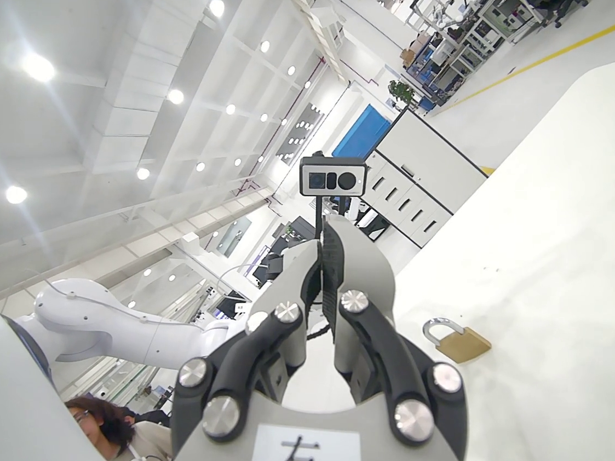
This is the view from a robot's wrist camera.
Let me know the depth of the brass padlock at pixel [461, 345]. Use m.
The depth is 0.265 meters.
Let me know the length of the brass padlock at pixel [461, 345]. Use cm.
Best guess, 6.0 centimeters.
